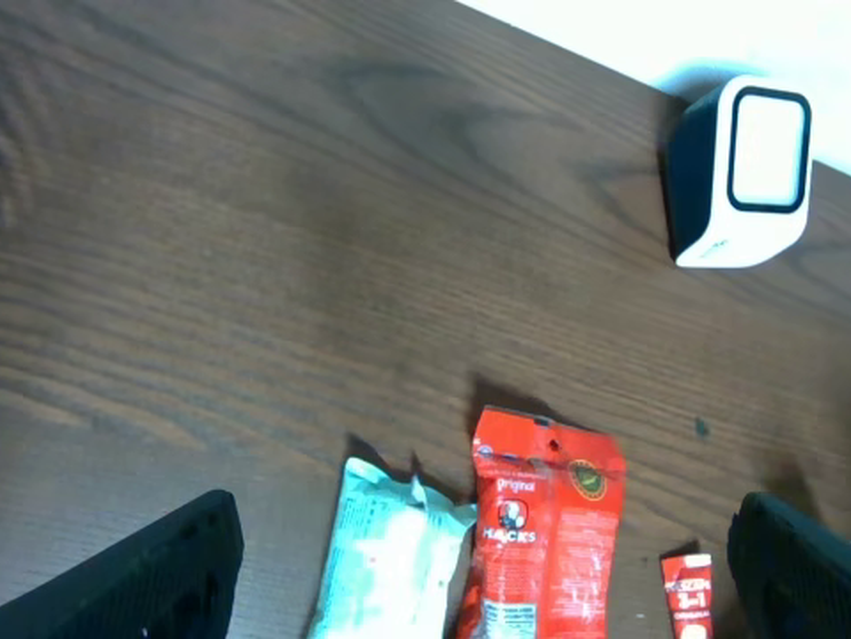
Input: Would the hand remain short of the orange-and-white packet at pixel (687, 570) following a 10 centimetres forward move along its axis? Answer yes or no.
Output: Yes.
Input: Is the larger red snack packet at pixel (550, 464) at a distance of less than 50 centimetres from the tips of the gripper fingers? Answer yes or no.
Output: Yes.
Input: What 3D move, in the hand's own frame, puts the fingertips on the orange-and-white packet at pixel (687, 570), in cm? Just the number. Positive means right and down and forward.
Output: 14.4, 26.2, 21.3
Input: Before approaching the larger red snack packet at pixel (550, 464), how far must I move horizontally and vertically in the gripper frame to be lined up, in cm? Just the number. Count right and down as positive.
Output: 4.3, 16.3
